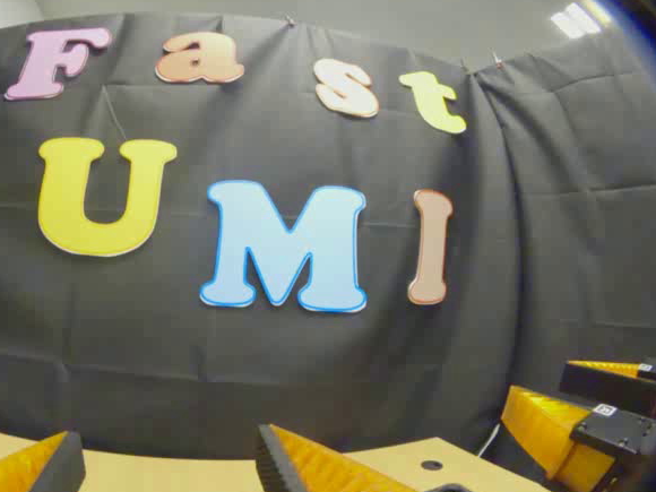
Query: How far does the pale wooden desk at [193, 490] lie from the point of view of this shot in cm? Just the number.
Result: 51.0
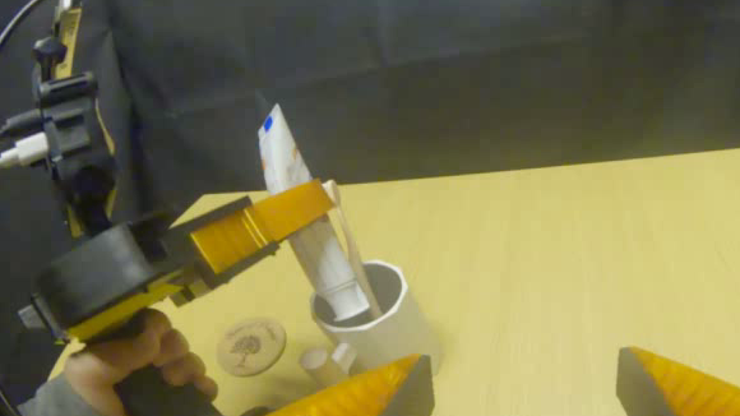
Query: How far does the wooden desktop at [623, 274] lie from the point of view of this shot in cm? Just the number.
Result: 33.5
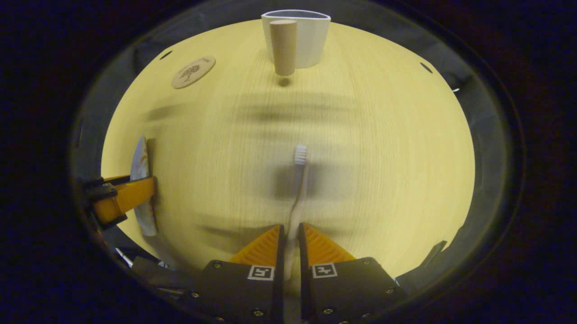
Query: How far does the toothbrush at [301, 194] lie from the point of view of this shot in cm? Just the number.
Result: 14.6
